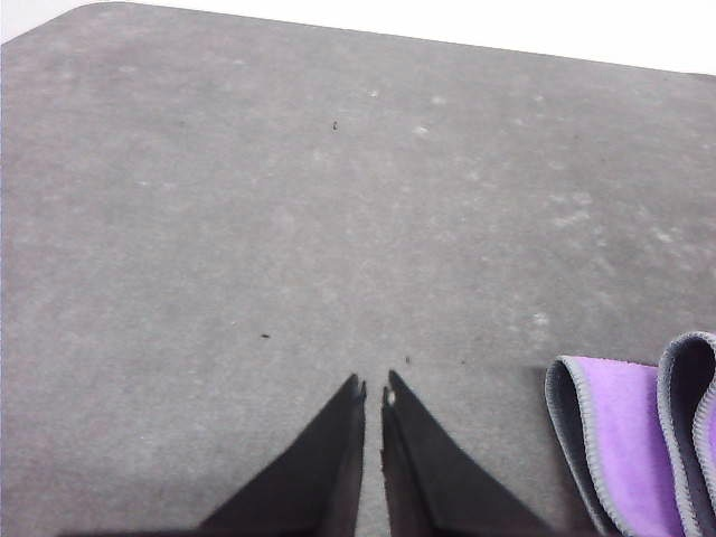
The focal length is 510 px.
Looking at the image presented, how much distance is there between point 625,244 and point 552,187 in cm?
7.8

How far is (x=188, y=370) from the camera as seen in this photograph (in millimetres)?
239

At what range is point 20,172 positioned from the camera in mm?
346

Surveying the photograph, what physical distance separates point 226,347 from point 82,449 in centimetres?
7.3

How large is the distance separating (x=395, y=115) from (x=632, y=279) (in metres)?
0.261

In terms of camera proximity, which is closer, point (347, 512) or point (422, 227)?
point (347, 512)

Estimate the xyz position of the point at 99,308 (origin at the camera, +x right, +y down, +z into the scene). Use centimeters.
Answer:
(-14.0, 2.1, 26.2)

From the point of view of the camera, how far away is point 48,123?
1.316ft

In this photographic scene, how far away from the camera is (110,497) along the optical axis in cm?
19.2

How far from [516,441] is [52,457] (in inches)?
7.60

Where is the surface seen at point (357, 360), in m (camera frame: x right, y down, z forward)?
(-0.008, 0.047, 0.254)

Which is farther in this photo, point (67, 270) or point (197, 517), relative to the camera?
point (67, 270)

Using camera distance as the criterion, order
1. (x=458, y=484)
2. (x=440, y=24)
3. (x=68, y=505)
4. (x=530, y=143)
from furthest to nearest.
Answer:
(x=440, y=24)
(x=530, y=143)
(x=68, y=505)
(x=458, y=484)

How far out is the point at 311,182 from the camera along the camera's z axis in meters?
0.377

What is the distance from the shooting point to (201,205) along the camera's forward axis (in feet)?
1.118

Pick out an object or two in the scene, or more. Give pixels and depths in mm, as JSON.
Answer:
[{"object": "clothes", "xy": [627, 442], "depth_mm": 212}]

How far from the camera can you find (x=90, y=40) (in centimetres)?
54.6

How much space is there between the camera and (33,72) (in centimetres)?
47.1
